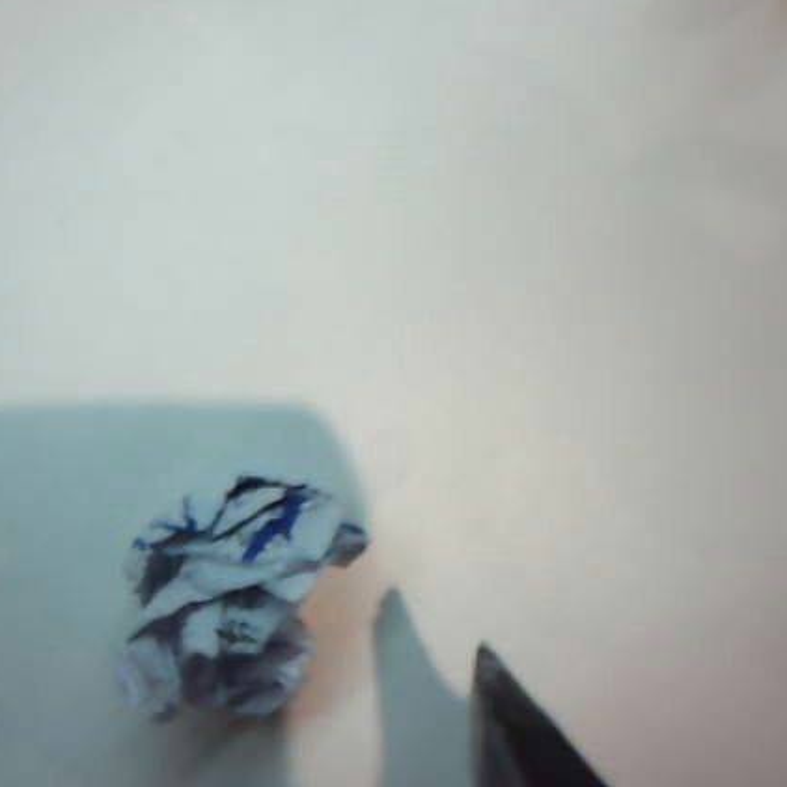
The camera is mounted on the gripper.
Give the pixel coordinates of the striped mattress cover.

Striped mattress cover not found

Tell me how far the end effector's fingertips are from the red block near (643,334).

No red block in this image

